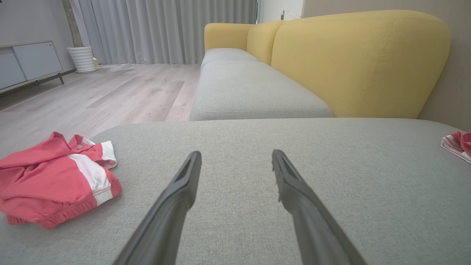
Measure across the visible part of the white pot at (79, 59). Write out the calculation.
Physical size ≈ 28.3 cm
Edges: (72, 61), (92, 57)
Size in pixels = √((92 − 72)² + (61 − 57)²) = 20 px
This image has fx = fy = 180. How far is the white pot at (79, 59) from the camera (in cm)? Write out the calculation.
Depth = focal length × physical size ÷ size in pixels = 180 × 28.3 ÷ 20 = 254.7 cm
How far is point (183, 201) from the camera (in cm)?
7.7
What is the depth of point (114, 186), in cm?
24.2
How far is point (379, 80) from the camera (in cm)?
59.1
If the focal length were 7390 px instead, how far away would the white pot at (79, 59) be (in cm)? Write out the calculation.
Depth = focal length × physical size ÷ size in pixels = 7390 × 28.3 ÷ 20 = 10456.9 cm
